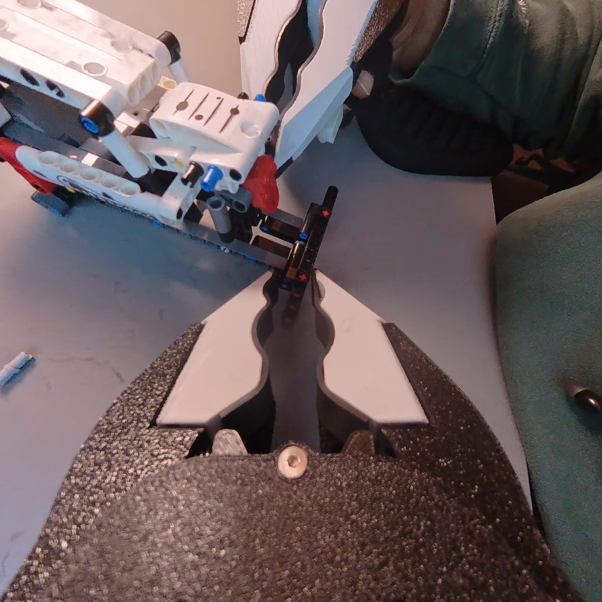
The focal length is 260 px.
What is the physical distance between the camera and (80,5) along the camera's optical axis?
93mm

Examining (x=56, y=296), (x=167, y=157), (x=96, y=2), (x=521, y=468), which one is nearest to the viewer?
(x=167, y=157)

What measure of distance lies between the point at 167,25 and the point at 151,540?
14.38 inches

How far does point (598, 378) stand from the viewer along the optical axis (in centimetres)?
15.9

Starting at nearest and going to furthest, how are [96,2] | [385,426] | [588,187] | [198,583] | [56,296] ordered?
[198,583] < [385,426] < [56,296] < [588,187] < [96,2]

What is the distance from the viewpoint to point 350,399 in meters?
0.069

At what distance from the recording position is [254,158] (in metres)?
0.099

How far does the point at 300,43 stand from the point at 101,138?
0.458 ft

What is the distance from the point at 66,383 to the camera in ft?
0.421

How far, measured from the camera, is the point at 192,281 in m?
0.162

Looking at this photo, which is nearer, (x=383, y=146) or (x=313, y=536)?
(x=313, y=536)

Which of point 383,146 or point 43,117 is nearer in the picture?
point 43,117

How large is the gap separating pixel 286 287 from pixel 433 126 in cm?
24.3

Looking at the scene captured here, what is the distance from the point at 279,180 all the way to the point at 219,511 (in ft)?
0.693

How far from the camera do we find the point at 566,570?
0.157 metres

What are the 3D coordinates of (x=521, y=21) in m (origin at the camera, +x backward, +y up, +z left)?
(-0.211, 0.231, -0.181)

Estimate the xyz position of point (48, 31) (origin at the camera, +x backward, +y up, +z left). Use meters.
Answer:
(-0.086, 0.092, 0.086)

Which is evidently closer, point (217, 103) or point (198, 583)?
point (198, 583)

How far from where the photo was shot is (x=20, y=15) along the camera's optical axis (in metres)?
0.086

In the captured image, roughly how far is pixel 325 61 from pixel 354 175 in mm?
106

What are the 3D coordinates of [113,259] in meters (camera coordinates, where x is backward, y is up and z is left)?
(-0.154, 0.025, 0.114)

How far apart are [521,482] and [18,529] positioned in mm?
274

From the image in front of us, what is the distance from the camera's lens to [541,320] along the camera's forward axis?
187 millimetres
